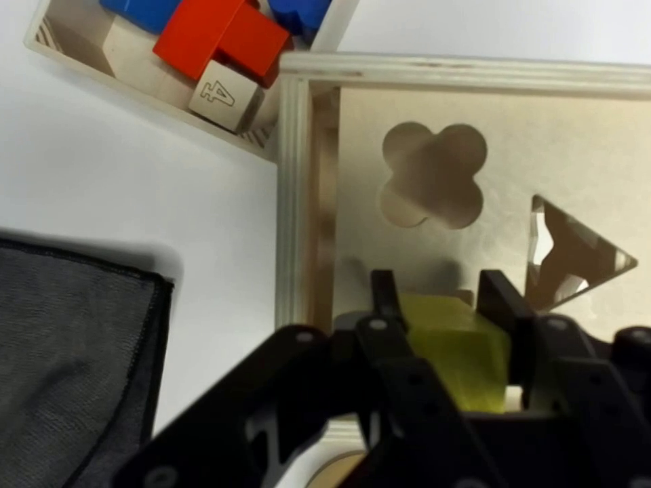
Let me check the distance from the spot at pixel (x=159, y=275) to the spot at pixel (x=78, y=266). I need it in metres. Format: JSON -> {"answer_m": 0.054}
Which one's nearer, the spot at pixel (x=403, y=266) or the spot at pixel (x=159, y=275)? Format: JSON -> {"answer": "spot at pixel (x=403, y=266)"}
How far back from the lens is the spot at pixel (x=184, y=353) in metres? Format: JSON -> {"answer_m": 0.332}
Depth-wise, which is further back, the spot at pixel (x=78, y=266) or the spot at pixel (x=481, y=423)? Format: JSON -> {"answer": "spot at pixel (x=78, y=266)"}
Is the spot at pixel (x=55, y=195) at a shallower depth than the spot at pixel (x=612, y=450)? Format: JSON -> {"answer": false}
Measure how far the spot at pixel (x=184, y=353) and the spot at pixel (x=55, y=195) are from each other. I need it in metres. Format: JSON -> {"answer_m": 0.130}
